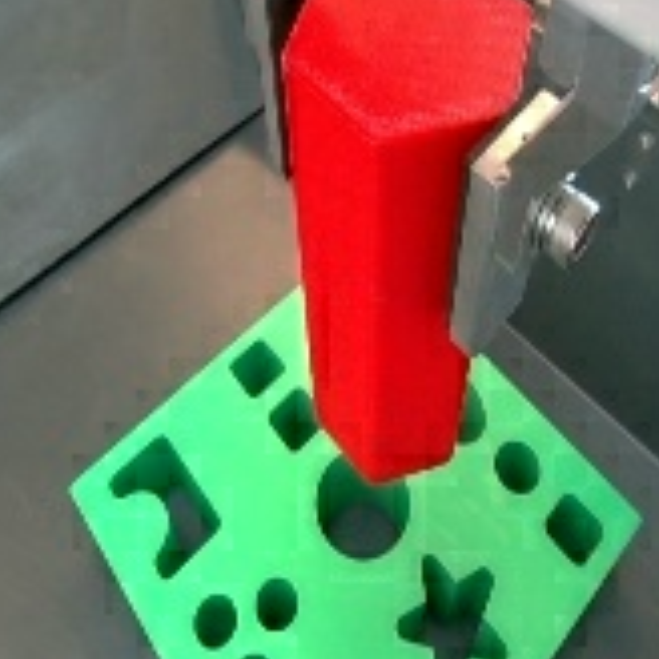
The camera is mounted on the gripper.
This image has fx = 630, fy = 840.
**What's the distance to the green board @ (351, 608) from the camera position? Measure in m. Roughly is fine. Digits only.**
0.32

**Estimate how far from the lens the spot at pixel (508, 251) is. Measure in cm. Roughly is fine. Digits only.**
12

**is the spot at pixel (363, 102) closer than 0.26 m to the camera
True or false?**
true

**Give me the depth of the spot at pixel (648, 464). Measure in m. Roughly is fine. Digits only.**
0.42

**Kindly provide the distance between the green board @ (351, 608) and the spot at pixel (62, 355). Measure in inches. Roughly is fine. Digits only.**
11

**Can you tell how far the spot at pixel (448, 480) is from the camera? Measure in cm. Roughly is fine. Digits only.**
36

